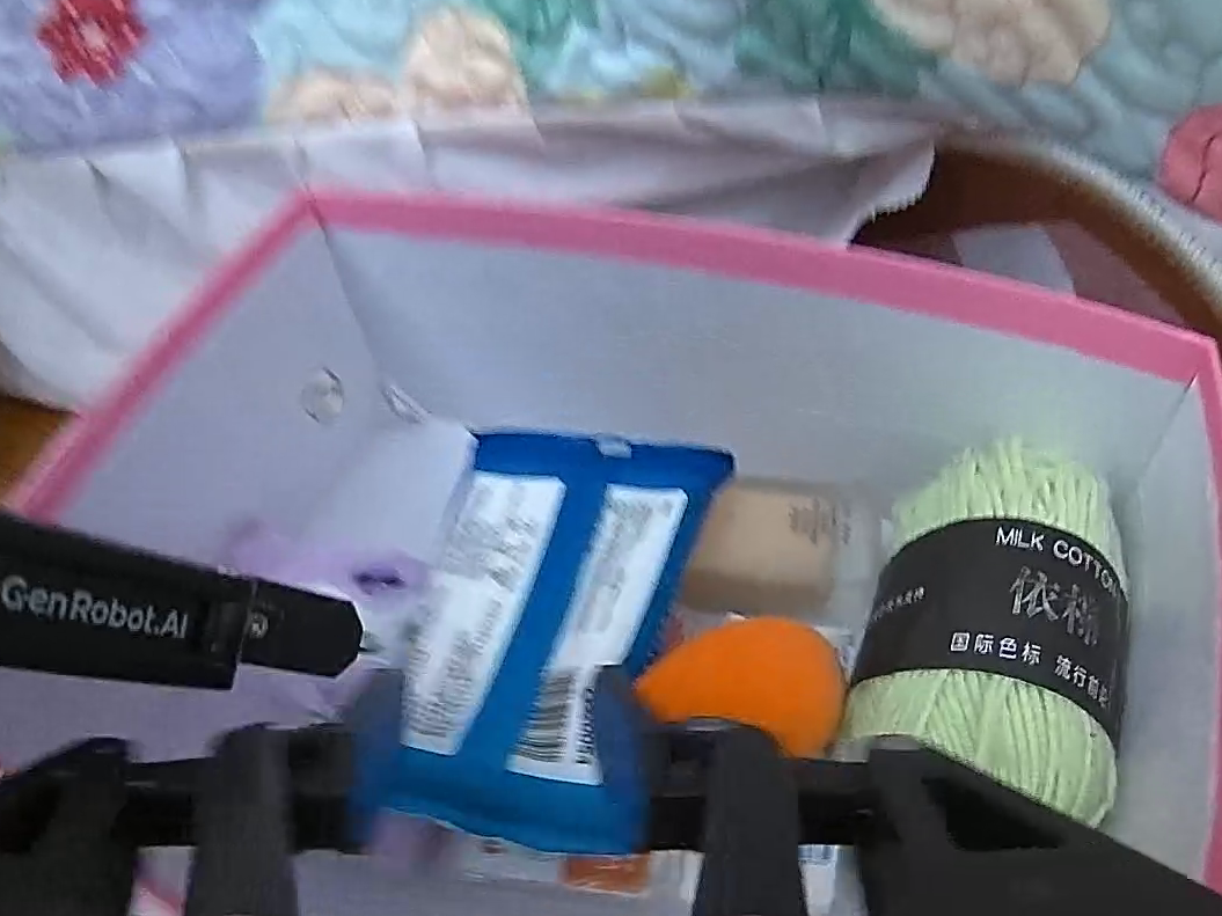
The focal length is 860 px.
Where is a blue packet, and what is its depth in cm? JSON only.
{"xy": [569, 542], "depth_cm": 23.7}
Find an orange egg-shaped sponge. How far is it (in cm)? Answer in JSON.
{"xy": [762, 673], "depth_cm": 19.8}
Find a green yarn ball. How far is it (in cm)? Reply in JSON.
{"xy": [1012, 731], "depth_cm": 15.7}
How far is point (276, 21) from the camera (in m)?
0.285
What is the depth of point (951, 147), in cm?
23.1
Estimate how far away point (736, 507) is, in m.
0.254
